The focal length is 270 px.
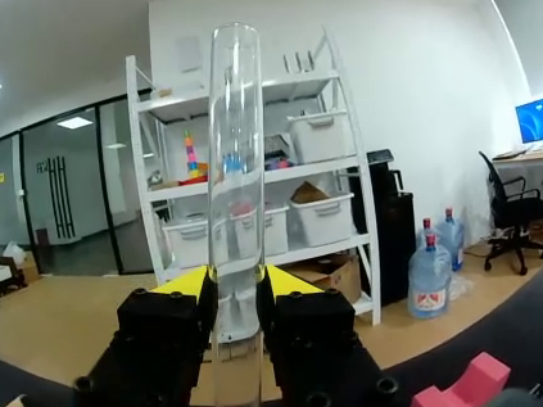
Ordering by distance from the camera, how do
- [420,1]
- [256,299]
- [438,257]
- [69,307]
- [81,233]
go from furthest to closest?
1. [81,233]
2. [69,307]
3. [420,1]
4. [438,257]
5. [256,299]

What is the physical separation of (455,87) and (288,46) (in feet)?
5.048

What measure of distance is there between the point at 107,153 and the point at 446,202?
146.61 inches

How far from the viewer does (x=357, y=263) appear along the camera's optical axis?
1491 millimetres

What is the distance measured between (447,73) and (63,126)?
4568 mm

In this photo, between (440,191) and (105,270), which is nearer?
(440,191)

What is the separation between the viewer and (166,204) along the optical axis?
5.249 ft

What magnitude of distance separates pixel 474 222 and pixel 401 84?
142.9 centimetres

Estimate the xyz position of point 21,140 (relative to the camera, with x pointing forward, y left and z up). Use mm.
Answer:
(2732, 3794, 820)

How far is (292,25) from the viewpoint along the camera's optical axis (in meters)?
1.704

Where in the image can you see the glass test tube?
[235, 127]

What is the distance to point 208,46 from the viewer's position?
1670 mm

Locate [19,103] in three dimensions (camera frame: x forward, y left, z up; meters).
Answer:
(2.422, 3.594, 1.312)

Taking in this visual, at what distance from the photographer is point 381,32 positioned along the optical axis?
1764 mm

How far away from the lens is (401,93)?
6.016 feet

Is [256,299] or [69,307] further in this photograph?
[69,307]

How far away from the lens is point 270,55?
1.720m

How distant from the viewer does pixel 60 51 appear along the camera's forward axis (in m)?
1.821
